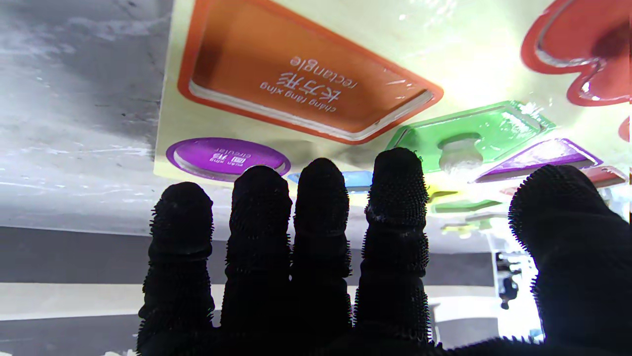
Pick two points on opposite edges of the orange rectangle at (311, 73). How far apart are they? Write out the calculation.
Actual span ≈ 6.3 cm
Edge pixels: (188, 39), (429, 106)
Apparent span = √((429 - 188)² + (106 - 39)²) = 250 px
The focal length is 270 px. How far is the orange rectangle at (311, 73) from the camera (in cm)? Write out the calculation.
Distance from the camera = focal length × actual span / apparent span = 270 × 6.3 / 250 = 6.8 cm
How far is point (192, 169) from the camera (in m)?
0.118
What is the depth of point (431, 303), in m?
0.786
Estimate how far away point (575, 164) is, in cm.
11.9
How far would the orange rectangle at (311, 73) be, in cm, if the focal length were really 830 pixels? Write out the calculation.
Distance from the camera = focal length × actual span / apparent span = 830 × 6.3 / 250 = 20.9 cm
